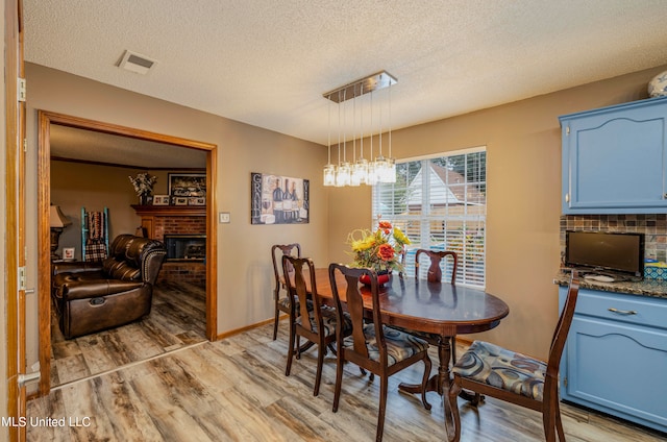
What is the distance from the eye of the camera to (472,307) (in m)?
1.95

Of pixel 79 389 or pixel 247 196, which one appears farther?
pixel 247 196

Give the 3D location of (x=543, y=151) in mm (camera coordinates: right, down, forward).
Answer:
(1877, -619, 2713)

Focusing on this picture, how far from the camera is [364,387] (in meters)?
2.40

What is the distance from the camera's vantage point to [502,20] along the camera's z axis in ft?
5.68

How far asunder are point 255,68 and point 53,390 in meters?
2.90

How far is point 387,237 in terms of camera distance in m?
2.54

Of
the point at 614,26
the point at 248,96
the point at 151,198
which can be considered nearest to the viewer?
the point at 614,26

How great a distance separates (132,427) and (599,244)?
11.6ft

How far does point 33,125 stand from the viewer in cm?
223

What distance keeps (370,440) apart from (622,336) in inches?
67.1

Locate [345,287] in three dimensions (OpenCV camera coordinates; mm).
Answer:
(94, 517, 2373)

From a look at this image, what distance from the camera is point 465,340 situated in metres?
3.21

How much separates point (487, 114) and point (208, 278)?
338cm

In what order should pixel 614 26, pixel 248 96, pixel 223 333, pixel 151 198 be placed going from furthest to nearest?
pixel 151 198 → pixel 223 333 → pixel 248 96 → pixel 614 26

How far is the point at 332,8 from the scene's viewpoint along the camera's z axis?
1.65m

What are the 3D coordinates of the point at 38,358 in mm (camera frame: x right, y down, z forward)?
(-2194, 1018, 2254)

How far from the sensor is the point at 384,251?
235cm

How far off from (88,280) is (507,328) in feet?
15.0

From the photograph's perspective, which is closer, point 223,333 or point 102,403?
point 102,403

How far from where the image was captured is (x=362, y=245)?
2482mm

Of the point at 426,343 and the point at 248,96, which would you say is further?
the point at 248,96

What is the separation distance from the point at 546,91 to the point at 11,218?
3.46 metres
